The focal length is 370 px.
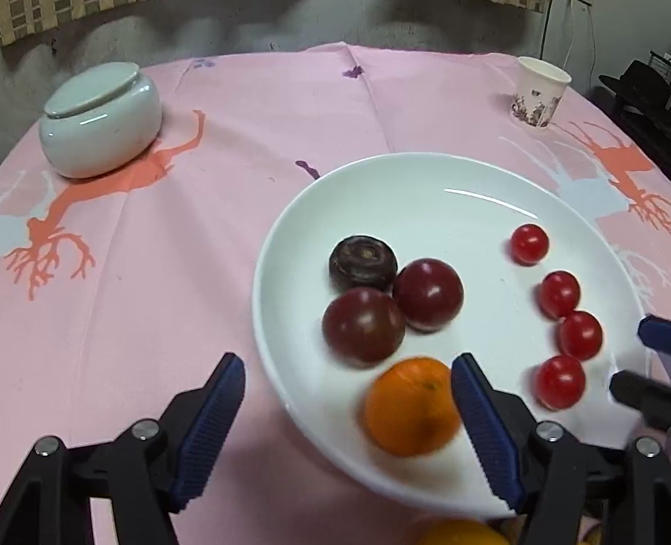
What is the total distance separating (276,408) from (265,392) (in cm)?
1.1

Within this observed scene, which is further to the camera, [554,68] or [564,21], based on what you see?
[564,21]

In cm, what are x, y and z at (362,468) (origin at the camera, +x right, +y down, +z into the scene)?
(1.0, 8.0, 13.3)

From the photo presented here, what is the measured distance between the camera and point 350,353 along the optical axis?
169 millimetres

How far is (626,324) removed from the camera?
0.19 meters

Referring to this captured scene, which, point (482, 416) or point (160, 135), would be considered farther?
point (160, 135)

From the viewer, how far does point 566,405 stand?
158 mm

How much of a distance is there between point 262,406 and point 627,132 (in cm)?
138.6

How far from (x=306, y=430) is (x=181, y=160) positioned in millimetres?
268

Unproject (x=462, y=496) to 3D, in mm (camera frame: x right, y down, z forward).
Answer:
(55, 99, 132)

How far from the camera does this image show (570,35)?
2.821 feet

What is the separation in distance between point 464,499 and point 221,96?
44.2 centimetres

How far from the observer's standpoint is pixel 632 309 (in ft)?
0.63

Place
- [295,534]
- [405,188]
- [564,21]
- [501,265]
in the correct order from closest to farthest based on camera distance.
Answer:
[295,534], [501,265], [405,188], [564,21]

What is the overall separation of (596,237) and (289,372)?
0.800 ft

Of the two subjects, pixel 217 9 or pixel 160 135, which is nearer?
pixel 160 135

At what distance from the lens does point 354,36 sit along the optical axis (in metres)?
0.86

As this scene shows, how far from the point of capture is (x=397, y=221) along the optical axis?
0.854 ft

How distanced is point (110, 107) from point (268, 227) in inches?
7.75

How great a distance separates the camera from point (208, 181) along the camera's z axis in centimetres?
28.8

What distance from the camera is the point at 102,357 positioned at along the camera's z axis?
186mm

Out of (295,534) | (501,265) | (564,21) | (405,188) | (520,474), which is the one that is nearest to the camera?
(520,474)

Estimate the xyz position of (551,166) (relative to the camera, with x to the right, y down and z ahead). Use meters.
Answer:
(0.236, -0.115, 0.340)
